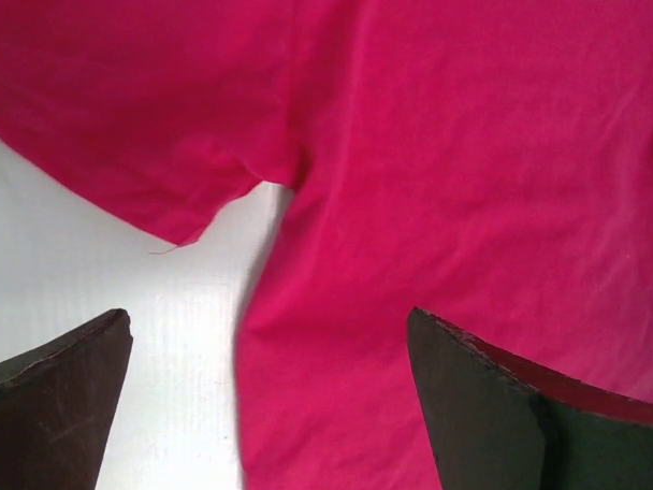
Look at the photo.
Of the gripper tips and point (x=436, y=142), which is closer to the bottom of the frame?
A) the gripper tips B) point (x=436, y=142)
A) the gripper tips
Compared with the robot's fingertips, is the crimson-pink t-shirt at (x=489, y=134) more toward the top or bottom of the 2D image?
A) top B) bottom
A) top
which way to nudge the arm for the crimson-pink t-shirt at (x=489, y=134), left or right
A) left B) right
B) right
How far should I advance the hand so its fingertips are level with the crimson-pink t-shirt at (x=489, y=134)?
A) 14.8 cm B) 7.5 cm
A) 14.8 cm
